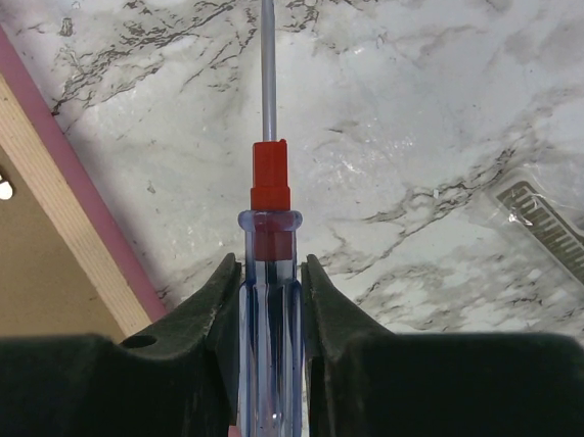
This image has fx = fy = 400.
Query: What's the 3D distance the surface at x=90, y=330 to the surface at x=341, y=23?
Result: The distance of the surface at x=90, y=330 from the surface at x=341, y=23 is about 189 mm.
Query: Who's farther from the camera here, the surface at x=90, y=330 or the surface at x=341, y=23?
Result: Of the surface at x=90, y=330 and the surface at x=341, y=23, the one with the larger depth is the surface at x=90, y=330.
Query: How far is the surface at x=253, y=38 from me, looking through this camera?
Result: The surface at x=253, y=38 is at a depth of 171 mm.
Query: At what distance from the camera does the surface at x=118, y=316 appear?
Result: Relative to the camera, the surface at x=118, y=316 sits at a depth of 189 mm.
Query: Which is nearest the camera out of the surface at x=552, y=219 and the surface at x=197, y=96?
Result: Looking at the surface at x=552, y=219 and the surface at x=197, y=96, the camera sits closer to the surface at x=197, y=96.
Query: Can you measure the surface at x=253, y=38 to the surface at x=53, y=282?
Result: The surface at x=253, y=38 and the surface at x=53, y=282 are 147 mm apart.
